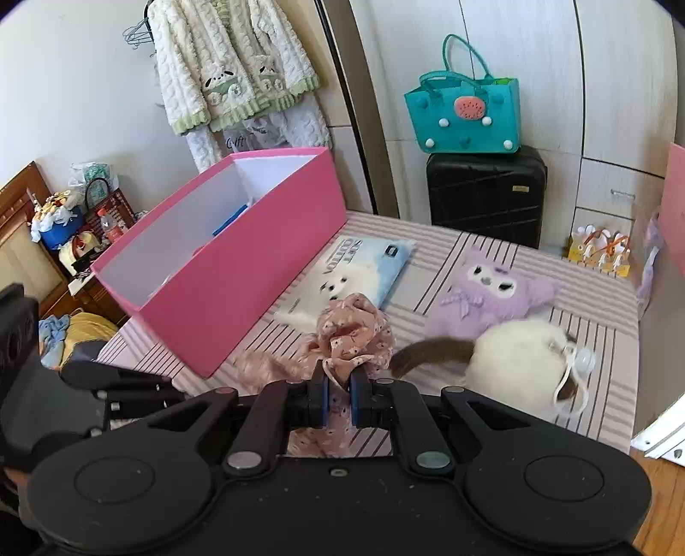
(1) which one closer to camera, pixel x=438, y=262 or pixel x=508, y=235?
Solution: pixel x=438, y=262
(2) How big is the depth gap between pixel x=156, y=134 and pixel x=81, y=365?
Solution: 42.0 inches
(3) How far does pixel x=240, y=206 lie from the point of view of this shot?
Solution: 20.1 inches
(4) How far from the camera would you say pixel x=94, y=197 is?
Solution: 40.6 inches
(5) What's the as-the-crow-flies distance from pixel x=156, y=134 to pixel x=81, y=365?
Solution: 60.6 inches
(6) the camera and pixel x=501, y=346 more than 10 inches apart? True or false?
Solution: false
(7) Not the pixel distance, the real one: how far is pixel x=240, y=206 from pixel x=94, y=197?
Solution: 41.7 inches
